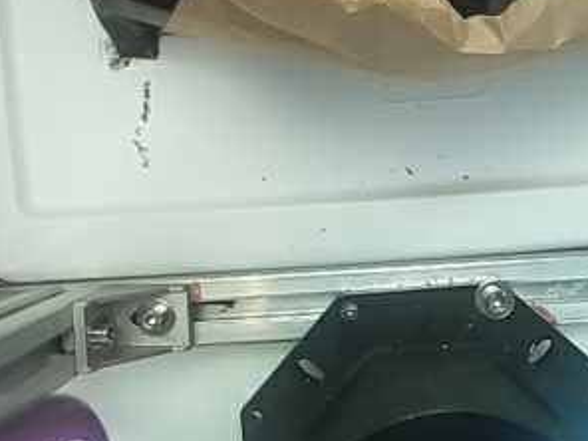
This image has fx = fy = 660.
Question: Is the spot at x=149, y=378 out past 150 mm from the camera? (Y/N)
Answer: Y

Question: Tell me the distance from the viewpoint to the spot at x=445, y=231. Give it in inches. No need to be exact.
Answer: 11 in

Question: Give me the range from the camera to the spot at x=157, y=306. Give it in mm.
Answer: 292 mm

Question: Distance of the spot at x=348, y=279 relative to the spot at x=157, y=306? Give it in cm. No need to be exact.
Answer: 8 cm

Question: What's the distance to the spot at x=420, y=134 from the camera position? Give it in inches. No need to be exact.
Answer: 11 in

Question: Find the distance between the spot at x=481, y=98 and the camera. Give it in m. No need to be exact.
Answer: 0.28 m

